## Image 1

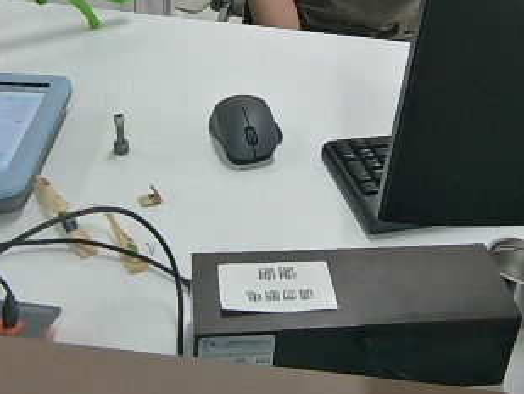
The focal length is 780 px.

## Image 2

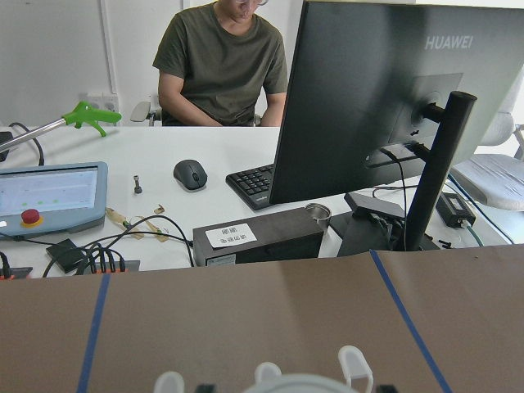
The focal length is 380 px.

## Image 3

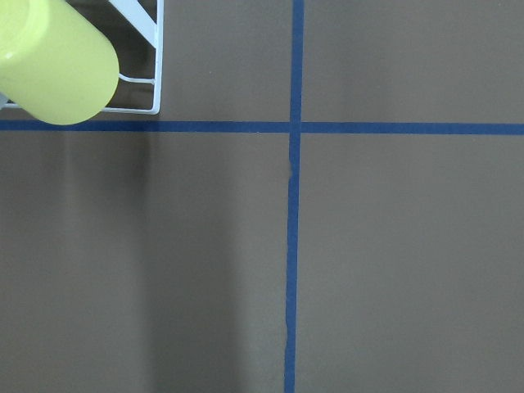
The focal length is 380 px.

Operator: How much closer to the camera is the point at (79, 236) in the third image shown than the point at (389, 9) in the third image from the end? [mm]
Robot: 990 millimeters
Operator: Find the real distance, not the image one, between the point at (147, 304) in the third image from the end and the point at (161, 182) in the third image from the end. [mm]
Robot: approx. 163 millimeters
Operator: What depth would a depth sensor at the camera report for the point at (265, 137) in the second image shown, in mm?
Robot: approx. 1140 millimeters
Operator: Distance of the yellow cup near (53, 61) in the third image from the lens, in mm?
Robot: approx. 205 millimeters
